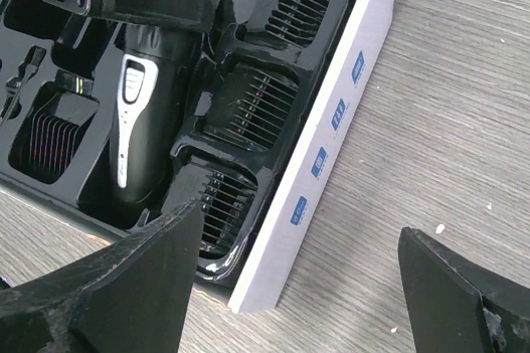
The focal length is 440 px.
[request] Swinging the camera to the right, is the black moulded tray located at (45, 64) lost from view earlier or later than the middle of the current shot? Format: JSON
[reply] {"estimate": "earlier"}
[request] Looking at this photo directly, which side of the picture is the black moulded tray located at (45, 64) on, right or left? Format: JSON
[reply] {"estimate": "left"}
